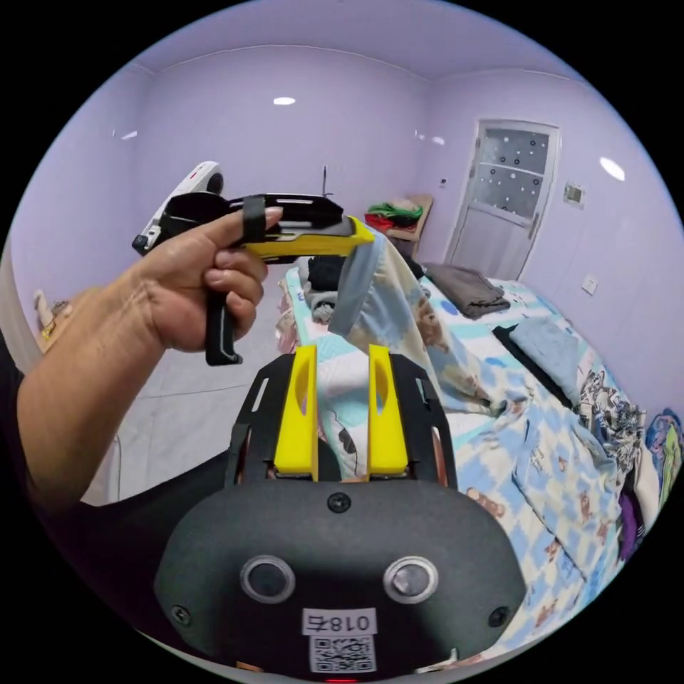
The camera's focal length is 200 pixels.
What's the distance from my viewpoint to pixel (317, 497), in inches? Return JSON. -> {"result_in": 1.8}
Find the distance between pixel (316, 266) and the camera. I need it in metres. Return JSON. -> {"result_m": 0.454}
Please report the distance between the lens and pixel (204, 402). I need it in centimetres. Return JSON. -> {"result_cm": 81.0}
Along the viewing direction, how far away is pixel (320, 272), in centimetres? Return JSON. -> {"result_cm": 43.5}
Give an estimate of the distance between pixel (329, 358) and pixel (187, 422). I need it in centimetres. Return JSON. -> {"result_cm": 82.7}
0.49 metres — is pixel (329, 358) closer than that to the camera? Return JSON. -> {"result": true}
